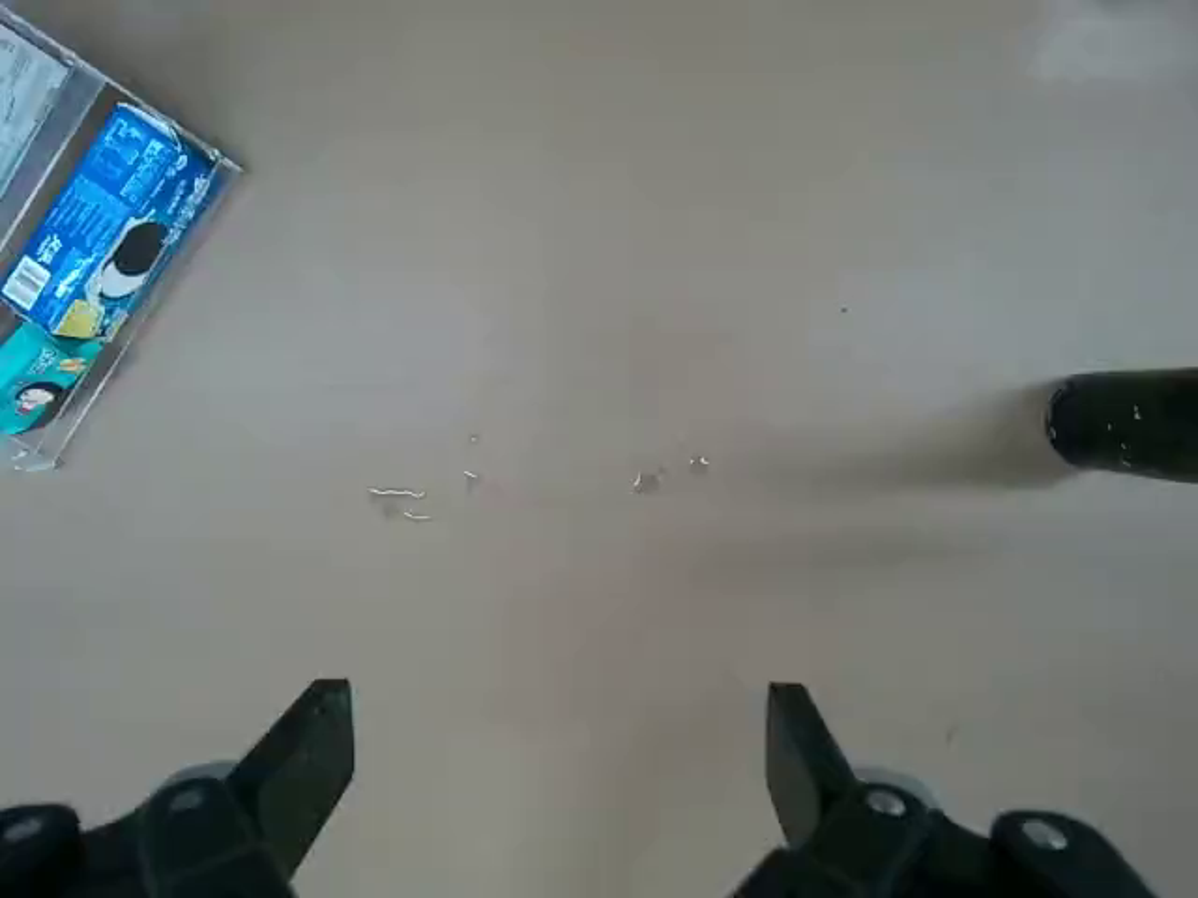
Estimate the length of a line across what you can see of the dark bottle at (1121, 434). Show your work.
Real size ≈ 7.9 cm
Edges: (1121, 373), (1121, 472)
Size in the image = 472 − 373 = 99 px
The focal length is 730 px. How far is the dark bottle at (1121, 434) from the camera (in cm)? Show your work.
Depth = focal length × real size ÷ size in the image = 730 × 7.9 ÷ 99 = 58.3 cm
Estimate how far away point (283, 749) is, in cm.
11.4
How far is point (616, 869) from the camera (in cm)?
67.1
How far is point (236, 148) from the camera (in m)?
0.609
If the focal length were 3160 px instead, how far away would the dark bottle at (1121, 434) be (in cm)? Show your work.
Depth = focal length × real size ÷ size in the image = 3160 × 7.9 ÷ 99 = 252.2 cm
